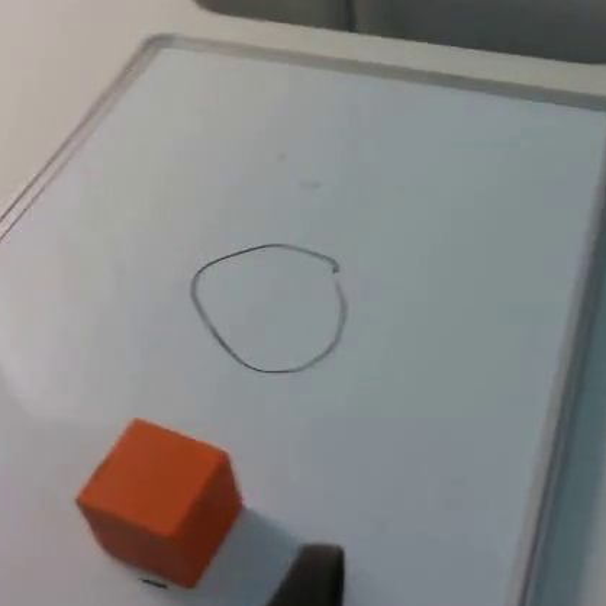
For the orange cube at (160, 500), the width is 0.070 metres.
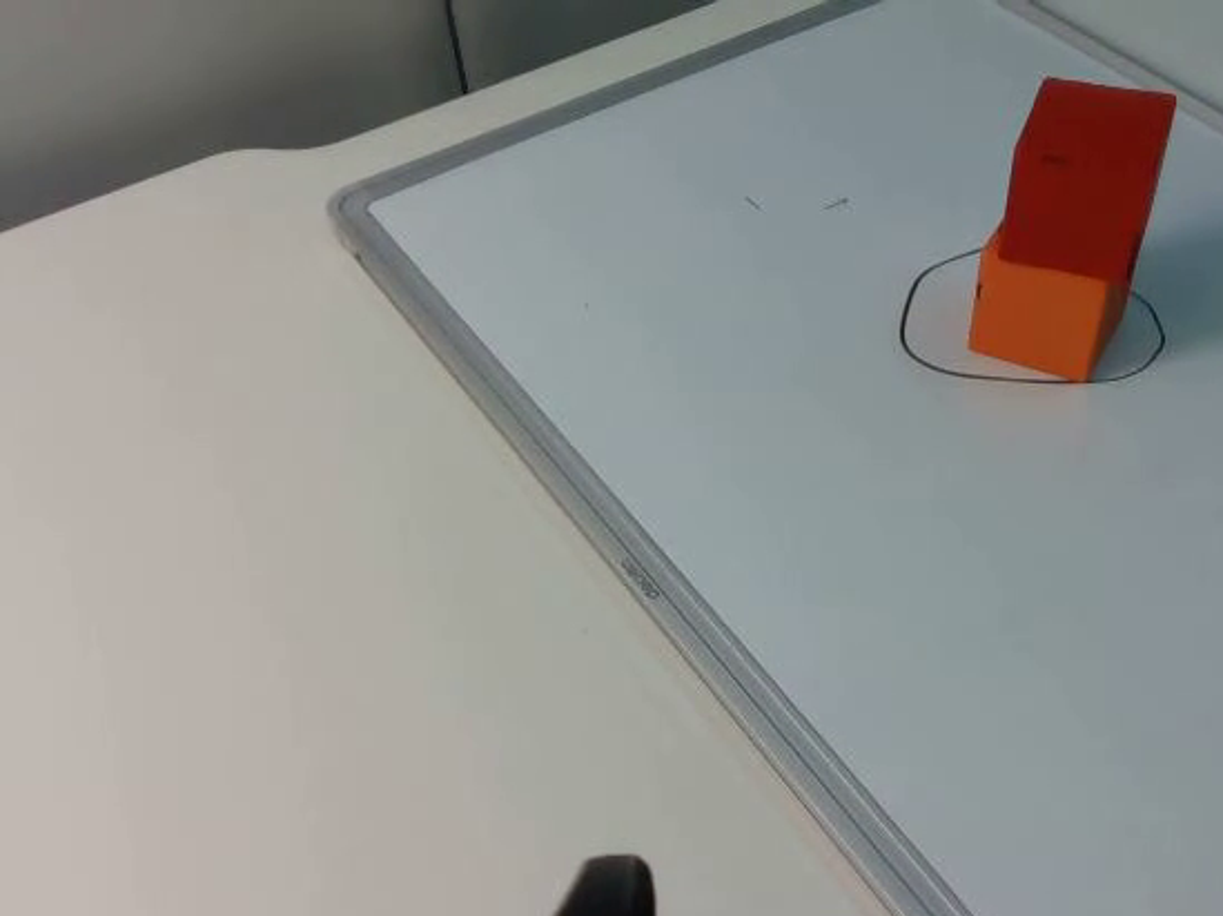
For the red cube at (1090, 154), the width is 0.050 metres.
